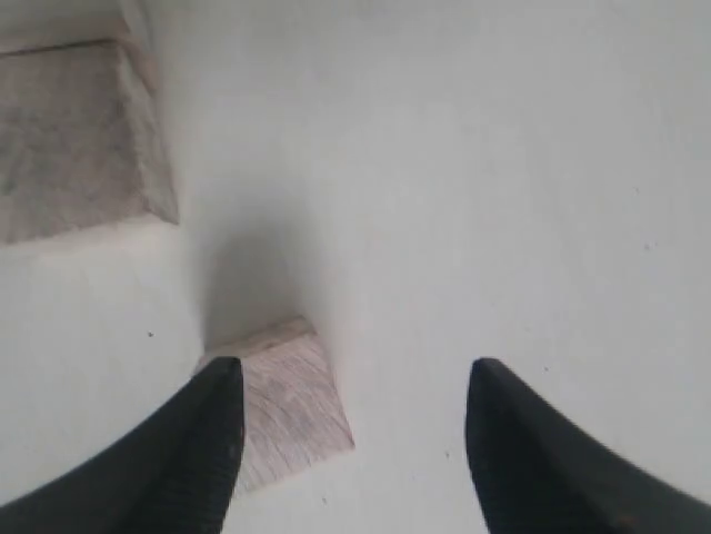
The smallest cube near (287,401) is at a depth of 6.0 inches.
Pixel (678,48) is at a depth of 9.0 inches.
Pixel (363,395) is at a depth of 8.0 inches.
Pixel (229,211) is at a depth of 7.7 inches.
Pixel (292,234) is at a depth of 7.9 inches.
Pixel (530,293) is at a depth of 8.5 inches.
